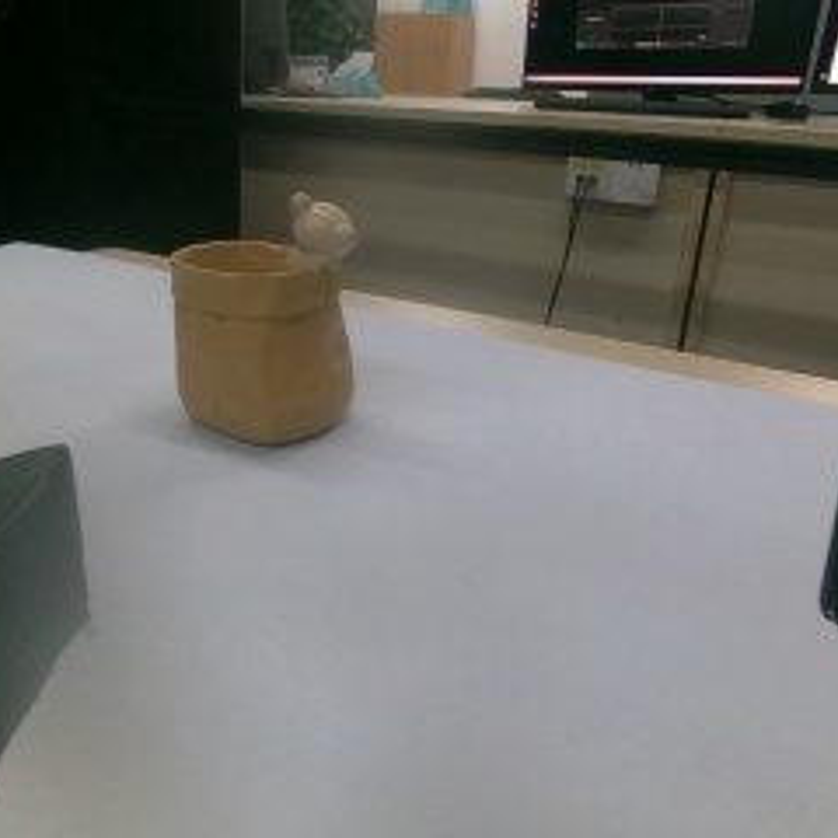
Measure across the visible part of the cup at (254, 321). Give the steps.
Physical span ≈ 7.5 cm
Endpoints: (176, 321), (343, 321)
Apparent span = 343 − 176 = 167 px
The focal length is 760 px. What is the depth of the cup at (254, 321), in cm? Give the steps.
Distance from the camera = focal length × physical span ÷ apparent span = 760 × 7.5 ÷ 167 = 34.1 cm
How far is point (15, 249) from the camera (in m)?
0.679
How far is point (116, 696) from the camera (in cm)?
21.0
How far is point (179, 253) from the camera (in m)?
0.350
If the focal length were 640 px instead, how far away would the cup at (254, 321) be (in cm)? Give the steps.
Distance from the camera = focal length × physical span ÷ apparent span = 640 × 7.5 ÷ 167 = 28.7 cm
